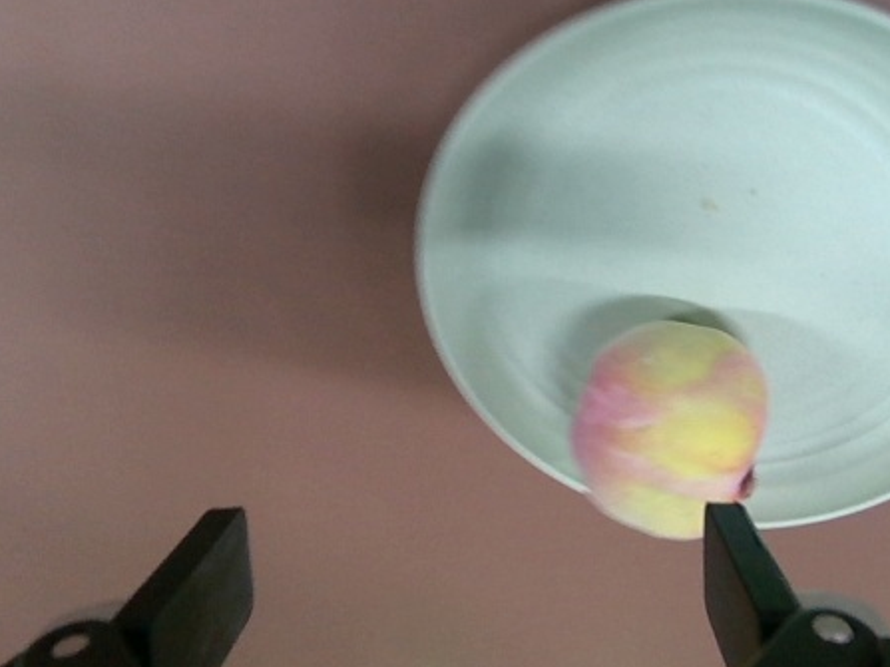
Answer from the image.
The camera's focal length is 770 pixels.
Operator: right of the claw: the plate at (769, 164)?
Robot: yes
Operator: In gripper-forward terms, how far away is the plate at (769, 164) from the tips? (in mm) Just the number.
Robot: 111
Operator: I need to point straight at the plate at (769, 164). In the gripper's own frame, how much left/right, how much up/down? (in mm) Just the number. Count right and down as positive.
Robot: [95, -73]
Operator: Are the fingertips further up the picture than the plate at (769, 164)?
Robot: no
